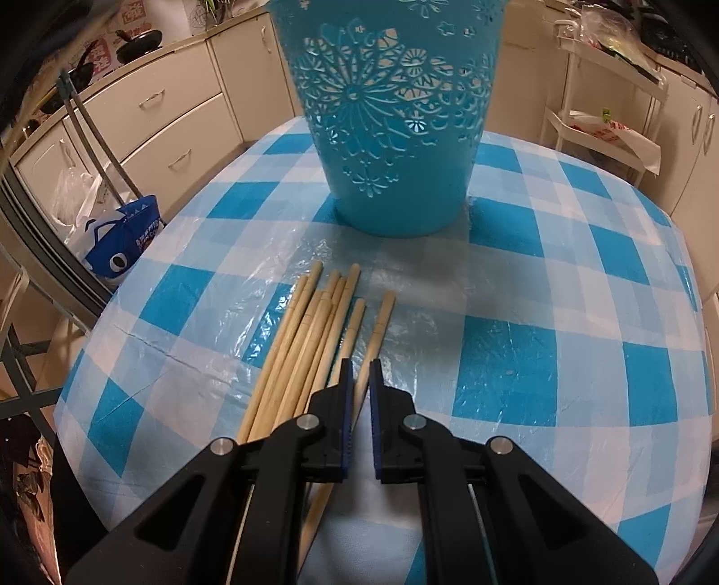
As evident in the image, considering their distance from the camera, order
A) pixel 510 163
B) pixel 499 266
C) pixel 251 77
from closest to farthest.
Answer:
pixel 499 266, pixel 510 163, pixel 251 77

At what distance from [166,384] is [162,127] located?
125.1cm

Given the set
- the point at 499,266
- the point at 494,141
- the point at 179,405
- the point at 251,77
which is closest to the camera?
the point at 179,405

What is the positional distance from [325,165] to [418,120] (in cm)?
7.4

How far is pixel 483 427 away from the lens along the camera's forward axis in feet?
0.364

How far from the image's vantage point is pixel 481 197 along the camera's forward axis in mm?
200

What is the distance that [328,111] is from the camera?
0.377 ft

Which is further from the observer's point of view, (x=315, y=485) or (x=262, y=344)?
(x=262, y=344)

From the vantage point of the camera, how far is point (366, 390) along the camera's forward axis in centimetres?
13.0

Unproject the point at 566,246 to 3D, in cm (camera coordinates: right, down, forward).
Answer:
(15.5, -4.1, 16.4)

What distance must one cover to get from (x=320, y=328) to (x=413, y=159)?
0.102m

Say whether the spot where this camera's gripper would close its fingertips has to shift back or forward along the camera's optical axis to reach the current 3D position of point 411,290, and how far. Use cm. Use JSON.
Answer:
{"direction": "forward", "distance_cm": 2.9}

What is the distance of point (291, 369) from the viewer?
137 mm

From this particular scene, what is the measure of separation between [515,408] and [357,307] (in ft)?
0.330

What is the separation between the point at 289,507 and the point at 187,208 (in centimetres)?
29.9

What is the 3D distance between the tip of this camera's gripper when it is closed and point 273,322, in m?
0.063

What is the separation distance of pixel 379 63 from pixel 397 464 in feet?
0.465

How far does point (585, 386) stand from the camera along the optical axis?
0.109 meters

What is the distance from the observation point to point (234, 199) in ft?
0.773

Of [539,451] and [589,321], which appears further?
[589,321]

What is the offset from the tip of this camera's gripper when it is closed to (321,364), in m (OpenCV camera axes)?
(-0.021, -0.005, 0.007)

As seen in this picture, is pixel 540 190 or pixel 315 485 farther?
pixel 540 190

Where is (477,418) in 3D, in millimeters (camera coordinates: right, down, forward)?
(55, 55, 114)

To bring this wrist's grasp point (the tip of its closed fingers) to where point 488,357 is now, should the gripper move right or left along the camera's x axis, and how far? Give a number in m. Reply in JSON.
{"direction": "right", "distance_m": 0.064}

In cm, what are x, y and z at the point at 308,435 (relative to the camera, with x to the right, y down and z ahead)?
(-1.5, 3.7, 6.9)

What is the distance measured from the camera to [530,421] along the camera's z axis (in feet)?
0.353

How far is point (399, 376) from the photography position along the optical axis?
0.430 ft
